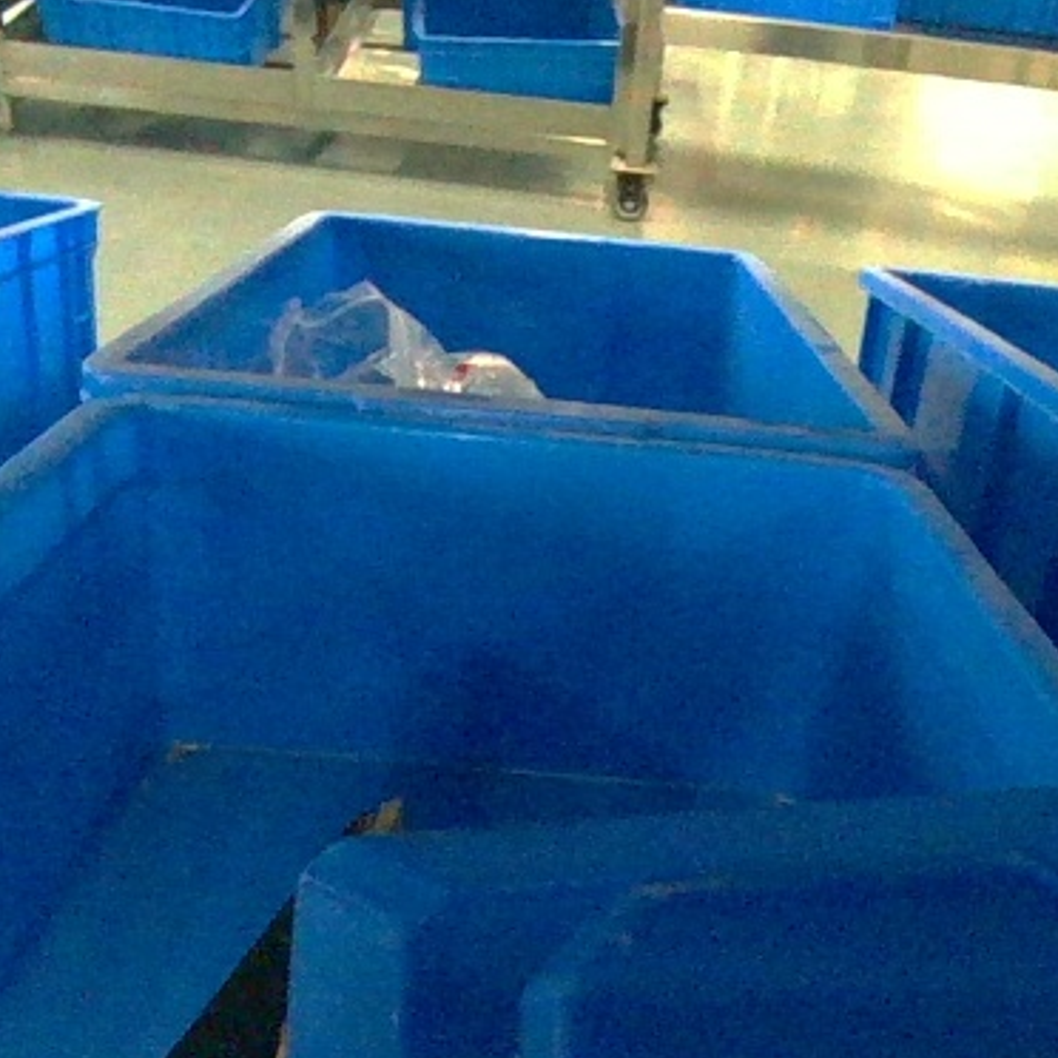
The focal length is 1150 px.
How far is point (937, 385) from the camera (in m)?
0.74
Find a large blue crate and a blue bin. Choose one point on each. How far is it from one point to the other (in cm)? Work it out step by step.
Large blue crate: pixel (723, 365), depth ≈ 88.8 cm
Blue bin: pixel (1045, 396), depth ≈ 55.4 cm
Gap in the image plane ≈ 13.9 cm
Depth gap = 88.8 - 55.4 = 33.4 cm
Distance = sqrt(gap in the image plane^2 + depth gap^2) = sqrt(13.9^2 + 33.4^2) = 36.2 cm
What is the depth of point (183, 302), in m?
0.57
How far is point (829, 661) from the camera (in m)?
0.47
